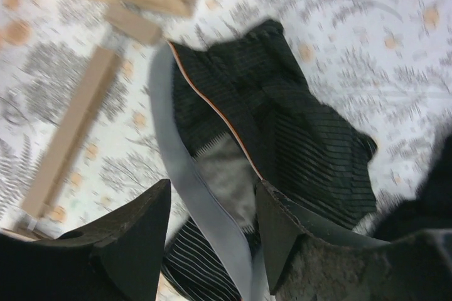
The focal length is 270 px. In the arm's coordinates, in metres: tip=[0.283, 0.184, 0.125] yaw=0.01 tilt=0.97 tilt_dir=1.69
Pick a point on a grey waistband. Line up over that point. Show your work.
Grey waistband: at (214, 221)
Spot straight below the gripper: (230, 181)
Gap right in the image ≈ -0.013 m
Gap up in the image ≈ -0.034 m
Image right, in the arm's axes = (cos(yaw), sin(yaw)) = (cos(0.01), sin(0.01)) = (1.000, 0.010)
Image up, in the arm's axes = (-sin(yaw), cos(yaw)) = (-0.010, 1.000)
Move = gap right × image right + gap up × image up = -0.013 × (1.000, 0.010) + (-0.034) × (-0.010, 1.000) = (-0.013, -0.034) m
New position = tip + move = (0.283, 0.184) + (-0.013, -0.034) = (0.270, 0.150) m
Length of the move = √((-0.013)² + (-0.034)²) = 0.036 m
Lined up before moving (within 0.02 m)? 0.036 ≥ 0.02, so no
